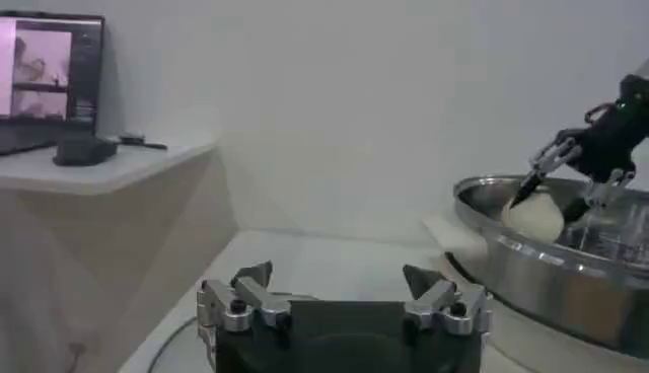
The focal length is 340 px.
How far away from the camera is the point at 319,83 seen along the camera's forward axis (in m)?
0.699

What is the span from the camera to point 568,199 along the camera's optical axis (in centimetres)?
46.7

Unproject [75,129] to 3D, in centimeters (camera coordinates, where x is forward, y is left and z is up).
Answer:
(71.5, 53.2, 12.5)

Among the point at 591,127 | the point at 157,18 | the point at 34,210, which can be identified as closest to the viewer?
the point at 591,127

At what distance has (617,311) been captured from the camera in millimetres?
252

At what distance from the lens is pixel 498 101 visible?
65.2 centimetres

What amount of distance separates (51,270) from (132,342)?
0.996 ft

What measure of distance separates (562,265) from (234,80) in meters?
0.664

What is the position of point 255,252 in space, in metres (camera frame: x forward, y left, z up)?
(0.689, 0.139, -0.136)

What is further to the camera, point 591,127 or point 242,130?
point 242,130

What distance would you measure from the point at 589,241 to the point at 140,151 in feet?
2.371

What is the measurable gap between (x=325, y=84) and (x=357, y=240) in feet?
1.141

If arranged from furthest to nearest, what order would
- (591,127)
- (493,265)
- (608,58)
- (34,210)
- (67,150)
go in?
(34,210) > (608,58) > (67,150) > (591,127) > (493,265)

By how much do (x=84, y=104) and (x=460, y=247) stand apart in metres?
0.796

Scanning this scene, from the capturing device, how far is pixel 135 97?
76.4cm

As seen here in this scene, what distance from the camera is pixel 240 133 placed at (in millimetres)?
749

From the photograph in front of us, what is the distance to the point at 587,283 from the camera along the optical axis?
0.258m

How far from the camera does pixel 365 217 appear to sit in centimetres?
75.2

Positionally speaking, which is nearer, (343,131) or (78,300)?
(343,131)

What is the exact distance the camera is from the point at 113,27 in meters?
0.734

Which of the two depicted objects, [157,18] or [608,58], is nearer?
[608,58]

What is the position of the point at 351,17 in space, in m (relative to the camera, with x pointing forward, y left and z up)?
(0.659, -0.057, 0.335)

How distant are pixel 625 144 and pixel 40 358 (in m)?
1.491
